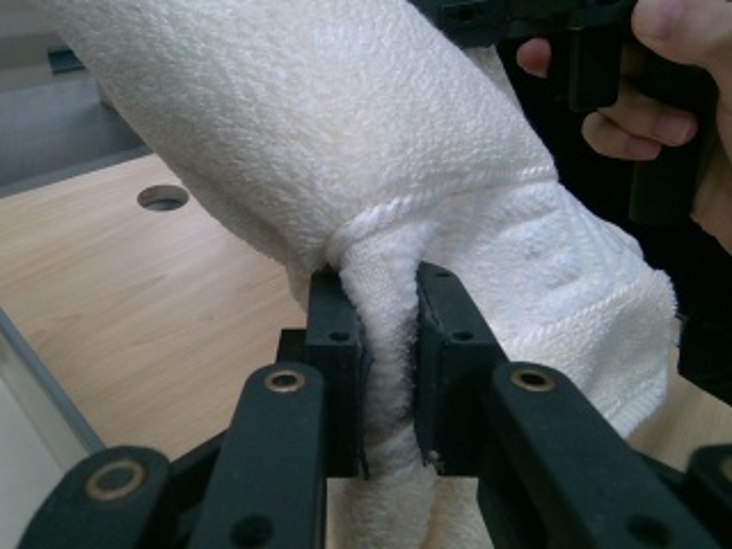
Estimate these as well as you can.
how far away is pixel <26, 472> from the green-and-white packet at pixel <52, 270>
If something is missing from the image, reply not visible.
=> not visible
Would you say pixel <602, 431> lies more than 10 centimetres from where the camera is? Yes or no?
=> no
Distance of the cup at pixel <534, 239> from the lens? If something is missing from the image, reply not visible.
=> not visible
